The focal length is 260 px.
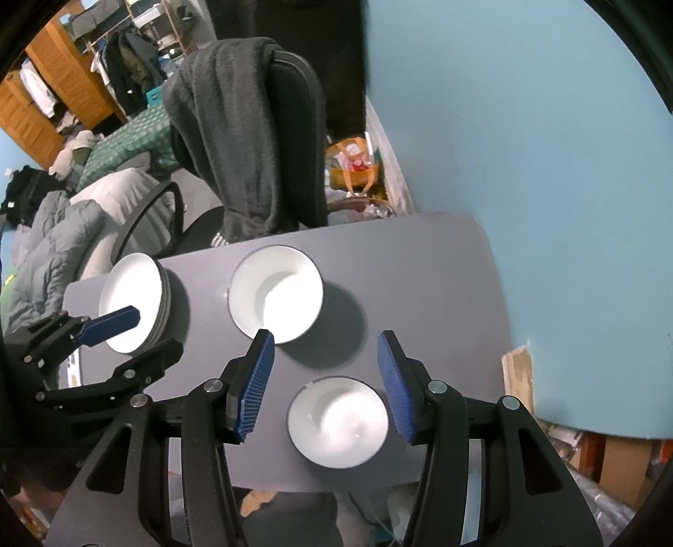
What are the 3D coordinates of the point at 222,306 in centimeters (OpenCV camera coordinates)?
(-14.9, 4.9, 35.2)

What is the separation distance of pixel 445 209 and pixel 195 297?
47.8 cm

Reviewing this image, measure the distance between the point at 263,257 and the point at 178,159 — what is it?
1.390 feet

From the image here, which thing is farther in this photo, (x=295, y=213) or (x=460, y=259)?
(x=295, y=213)

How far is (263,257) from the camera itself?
0.297m

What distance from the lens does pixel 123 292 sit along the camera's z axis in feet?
1.169

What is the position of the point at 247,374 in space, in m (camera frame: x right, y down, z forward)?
(-0.028, 0.037, 0.085)

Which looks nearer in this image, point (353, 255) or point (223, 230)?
point (353, 255)

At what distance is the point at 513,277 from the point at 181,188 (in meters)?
1.617

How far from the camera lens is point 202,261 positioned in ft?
1.249

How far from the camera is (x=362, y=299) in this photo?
0.333 m

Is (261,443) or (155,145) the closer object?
(261,443)

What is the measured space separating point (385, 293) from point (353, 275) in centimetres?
4.9

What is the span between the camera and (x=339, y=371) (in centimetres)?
30.6

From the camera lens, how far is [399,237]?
1.160 ft

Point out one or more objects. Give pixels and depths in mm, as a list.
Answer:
- black office chair [295, 126]: 332 mm
- small bowl [337, 423]: 276 mm
- grey table [421, 269]: 335 mm

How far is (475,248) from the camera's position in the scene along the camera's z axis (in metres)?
0.333

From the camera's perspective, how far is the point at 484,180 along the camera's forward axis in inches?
11.96
